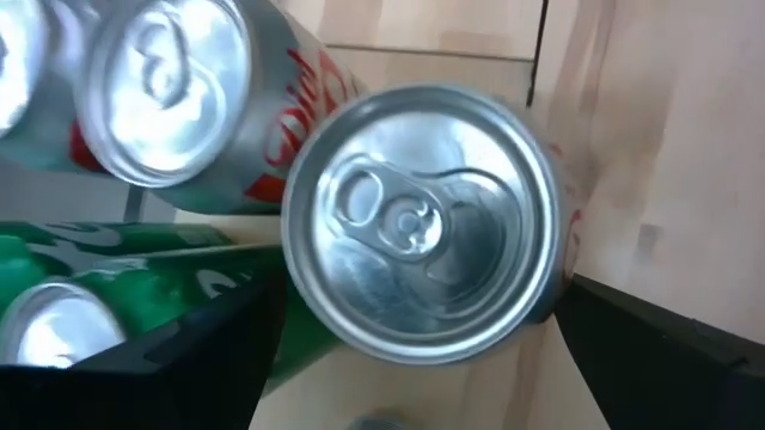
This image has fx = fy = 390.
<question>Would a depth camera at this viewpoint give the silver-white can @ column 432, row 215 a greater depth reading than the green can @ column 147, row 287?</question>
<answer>no</answer>
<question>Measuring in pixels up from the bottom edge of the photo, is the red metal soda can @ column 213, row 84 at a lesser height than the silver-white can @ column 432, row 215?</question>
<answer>no</answer>
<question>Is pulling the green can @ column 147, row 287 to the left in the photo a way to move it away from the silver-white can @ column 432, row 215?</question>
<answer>yes</answer>
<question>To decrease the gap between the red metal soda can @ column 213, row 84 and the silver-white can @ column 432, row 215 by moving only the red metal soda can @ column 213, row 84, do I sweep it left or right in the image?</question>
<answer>right</answer>
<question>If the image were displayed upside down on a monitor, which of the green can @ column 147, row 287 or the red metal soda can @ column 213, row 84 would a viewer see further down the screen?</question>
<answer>the red metal soda can</answer>
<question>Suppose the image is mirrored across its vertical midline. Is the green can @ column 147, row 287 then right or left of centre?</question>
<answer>right</answer>
